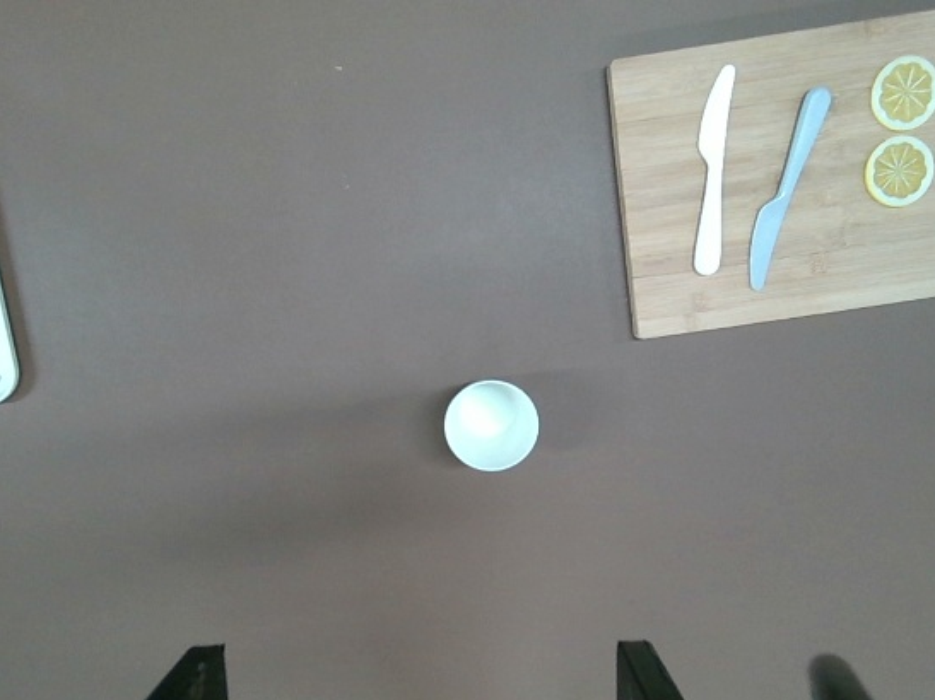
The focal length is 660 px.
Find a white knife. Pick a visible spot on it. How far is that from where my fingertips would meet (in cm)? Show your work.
Where the fingertips would meet: at (421, 652), depth ≈ 16.4 cm
White knife: at (713, 120), depth ≈ 56.4 cm
Forward = object depth - fingertip depth = 56.4 - 16.4 = 40.0 cm
Right of the fingertips ≈ 22.4 cm
Down from the fingertips ≈ -31.1 cm
Total distance = sqrt(forward^2 + right^2 + down^2) = sqrt(40.0^2 + 22.4^2 + (-31.1)^2) = 55.4 cm
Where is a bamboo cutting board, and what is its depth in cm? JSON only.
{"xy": [850, 251], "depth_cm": 58.5}
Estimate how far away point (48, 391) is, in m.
0.614
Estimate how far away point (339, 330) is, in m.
0.605
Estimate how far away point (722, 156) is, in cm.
57.0
